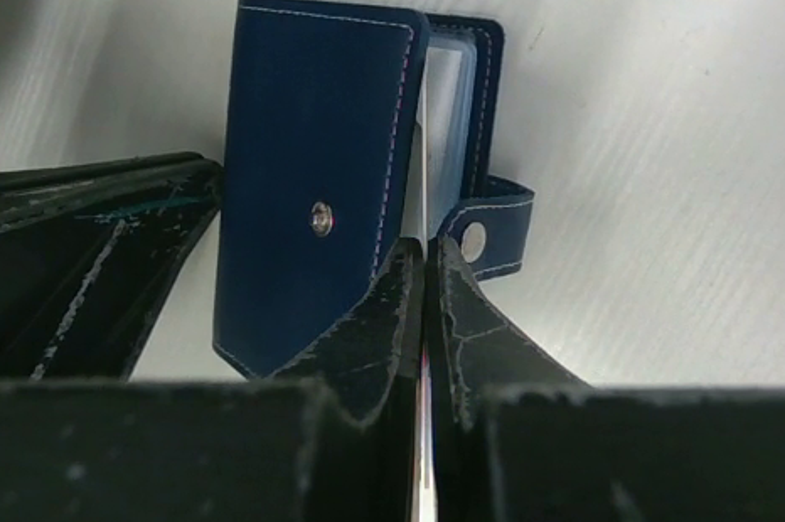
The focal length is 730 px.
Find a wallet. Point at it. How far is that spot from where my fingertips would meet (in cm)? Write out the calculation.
Where the fingertips would meet: at (424, 251), depth ~ 15.0 cm
Wallet: at (364, 83), depth ~ 16.6 cm
Ahead = object depth - fingertip depth = 16.6 - 15.0 = 1.6 cm
Right of the fingertips ~ -1.4 cm
Down from the fingertips ~ -3.6 cm
Straight-line distance = sqrt(ahead**2 + right**2 + down**2) = sqrt(1.6**2 + (-1.4)**2 + (-3.6)**2) = 4.2 cm
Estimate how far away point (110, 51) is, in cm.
23.0
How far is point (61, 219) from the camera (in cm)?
17.6
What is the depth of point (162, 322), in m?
0.238
